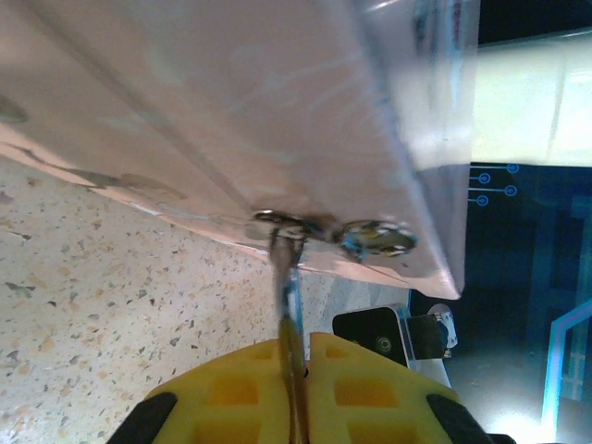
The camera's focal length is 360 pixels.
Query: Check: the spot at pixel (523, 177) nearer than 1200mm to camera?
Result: Yes
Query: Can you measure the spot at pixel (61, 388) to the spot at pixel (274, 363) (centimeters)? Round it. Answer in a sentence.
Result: From the spot at pixel (61, 388) to the spot at pixel (274, 363) it is 7cm.
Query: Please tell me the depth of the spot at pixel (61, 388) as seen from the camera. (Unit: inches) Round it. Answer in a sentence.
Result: Seen from the camera, the spot at pixel (61, 388) lies at a depth of 4in.
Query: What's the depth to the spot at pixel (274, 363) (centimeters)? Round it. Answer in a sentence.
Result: Looking through the camera, the spot at pixel (274, 363) is about 7cm away.
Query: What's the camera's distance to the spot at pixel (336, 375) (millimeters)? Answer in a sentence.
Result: From where the picture was taken, the spot at pixel (336, 375) is about 69mm away.
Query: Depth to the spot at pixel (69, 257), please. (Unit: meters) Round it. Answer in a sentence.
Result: Relative to the camera, the spot at pixel (69, 257) sits at a depth of 0.10m.
